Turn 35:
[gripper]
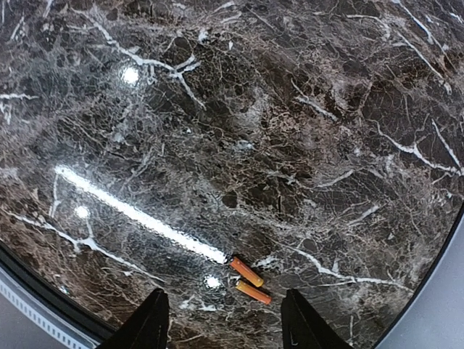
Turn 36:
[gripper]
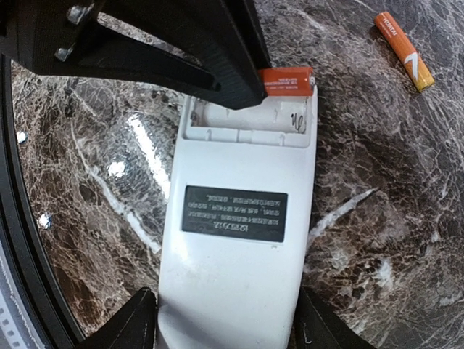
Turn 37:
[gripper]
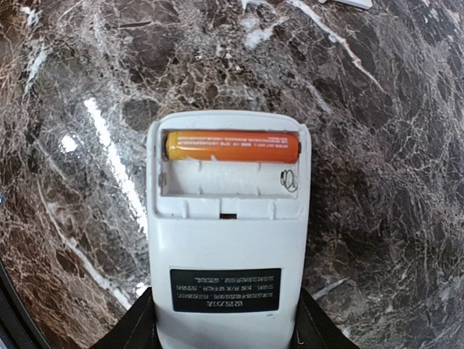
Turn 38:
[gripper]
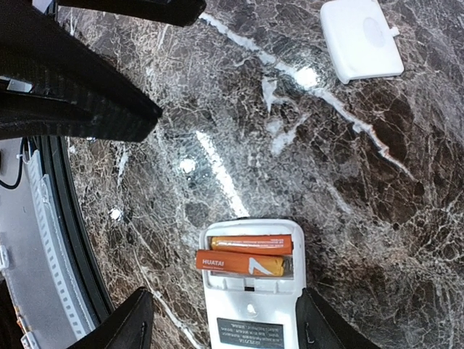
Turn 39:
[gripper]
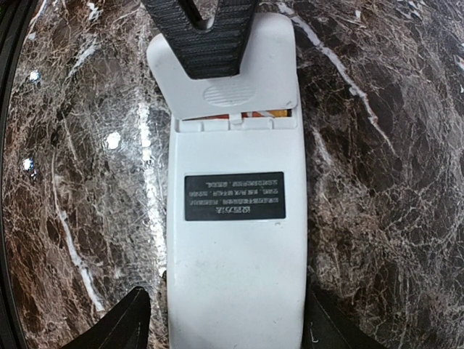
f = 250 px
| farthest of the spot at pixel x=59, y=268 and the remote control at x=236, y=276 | spot at pixel x=59, y=268 |
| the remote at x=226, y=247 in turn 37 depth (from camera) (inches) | 3.0 |
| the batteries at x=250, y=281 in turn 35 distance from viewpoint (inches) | 9.8 |
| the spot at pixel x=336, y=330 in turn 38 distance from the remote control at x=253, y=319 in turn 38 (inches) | 2.3 |
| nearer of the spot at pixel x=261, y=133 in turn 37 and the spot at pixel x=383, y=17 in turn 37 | spot at pixel x=261, y=133 in turn 37 |
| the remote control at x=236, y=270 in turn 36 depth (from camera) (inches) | 3.3 |
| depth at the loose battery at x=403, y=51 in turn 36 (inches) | 3.4 |
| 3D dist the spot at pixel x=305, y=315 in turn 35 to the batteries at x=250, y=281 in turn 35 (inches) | 7.5 |
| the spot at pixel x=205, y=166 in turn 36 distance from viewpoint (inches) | 3.6 |
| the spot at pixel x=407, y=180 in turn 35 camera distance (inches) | 9.1 |
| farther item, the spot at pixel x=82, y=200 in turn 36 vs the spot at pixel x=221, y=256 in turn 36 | spot at pixel x=82, y=200 in turn 36 |
